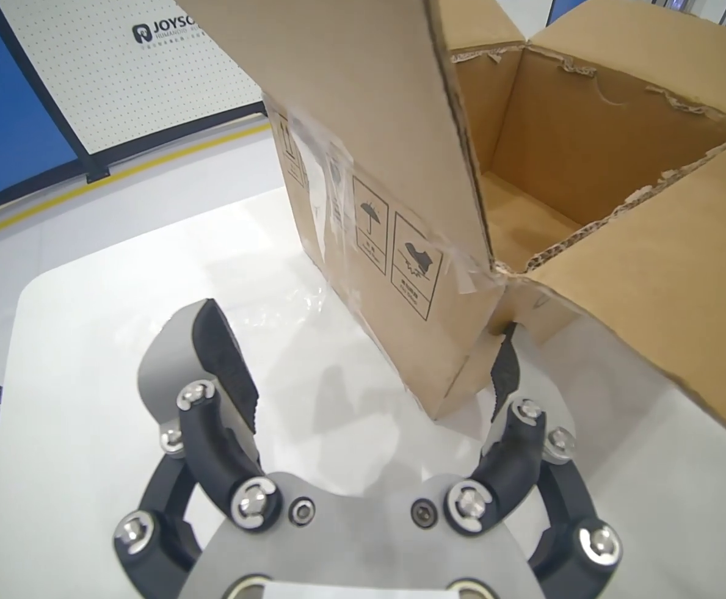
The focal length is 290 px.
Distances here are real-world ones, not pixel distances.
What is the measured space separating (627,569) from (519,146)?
1.406 feet

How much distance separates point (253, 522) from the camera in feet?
0.199

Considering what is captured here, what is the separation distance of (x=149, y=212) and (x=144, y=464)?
5.380 ft

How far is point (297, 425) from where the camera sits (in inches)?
8.74

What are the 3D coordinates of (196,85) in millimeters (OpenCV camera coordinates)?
(-1012, -1301, 1723)

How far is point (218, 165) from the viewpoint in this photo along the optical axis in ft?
5.537

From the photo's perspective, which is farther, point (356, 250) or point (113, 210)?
point (113, 210)

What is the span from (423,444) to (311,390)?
0.097 metres

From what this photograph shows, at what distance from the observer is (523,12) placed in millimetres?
2506

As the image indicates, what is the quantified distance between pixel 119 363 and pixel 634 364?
468mm

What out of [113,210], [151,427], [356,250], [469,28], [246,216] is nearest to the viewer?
[356,250]

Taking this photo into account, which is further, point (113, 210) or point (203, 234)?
point (113, 210)

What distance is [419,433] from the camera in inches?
8.54

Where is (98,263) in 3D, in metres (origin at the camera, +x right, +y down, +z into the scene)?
(-0.321, -0.044, 0.338)

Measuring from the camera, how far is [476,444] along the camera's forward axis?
0.692 ft

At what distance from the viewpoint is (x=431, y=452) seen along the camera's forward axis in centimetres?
20.9

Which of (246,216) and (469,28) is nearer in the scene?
(469,28)

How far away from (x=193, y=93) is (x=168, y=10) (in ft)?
1.339

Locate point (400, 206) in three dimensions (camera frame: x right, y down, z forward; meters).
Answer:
(0.016, -0.039, 0.122)

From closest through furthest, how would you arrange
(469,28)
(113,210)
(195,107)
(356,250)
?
(356,250)
(469,28)
(113,210)
(195,107)

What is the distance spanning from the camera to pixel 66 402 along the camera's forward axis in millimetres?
236

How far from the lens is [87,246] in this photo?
1.298 meters

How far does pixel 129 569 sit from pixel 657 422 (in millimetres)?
332
